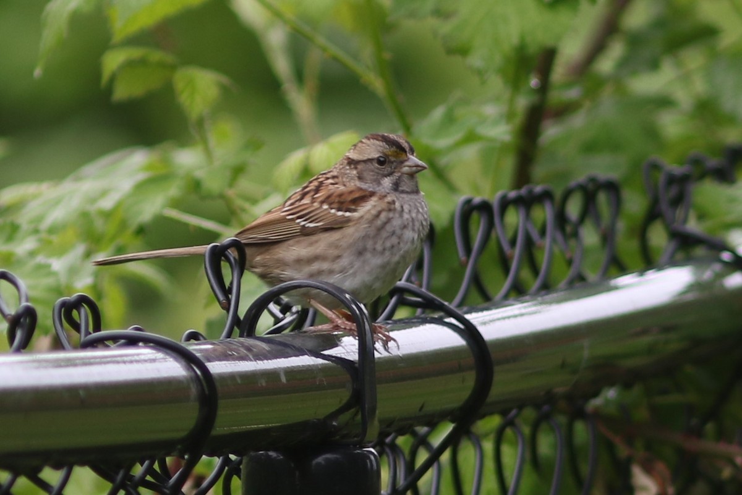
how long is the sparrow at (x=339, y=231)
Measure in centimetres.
That's around 15.3 centimetres.
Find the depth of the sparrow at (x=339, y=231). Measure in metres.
About 0.685 metres.
